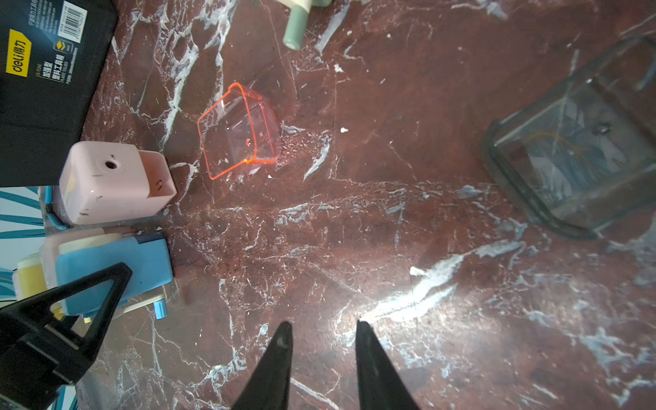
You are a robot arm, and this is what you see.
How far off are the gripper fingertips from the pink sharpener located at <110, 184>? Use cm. ~22.8 cm.
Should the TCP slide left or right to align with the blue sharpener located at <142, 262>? Left.
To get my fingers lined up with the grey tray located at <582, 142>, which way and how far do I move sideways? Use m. Right 0.121 m.
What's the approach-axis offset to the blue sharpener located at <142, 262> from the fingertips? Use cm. ~13.5 cm.
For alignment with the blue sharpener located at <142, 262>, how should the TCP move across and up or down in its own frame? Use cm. Left 20.0 cm; down 8.2 cm.
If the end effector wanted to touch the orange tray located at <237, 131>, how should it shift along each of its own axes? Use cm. Left 8.0 cm; up 4.7 cm; forward 15.5 cm.
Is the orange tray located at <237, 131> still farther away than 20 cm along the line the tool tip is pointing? No.
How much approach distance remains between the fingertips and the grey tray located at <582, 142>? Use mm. ~46 mm.
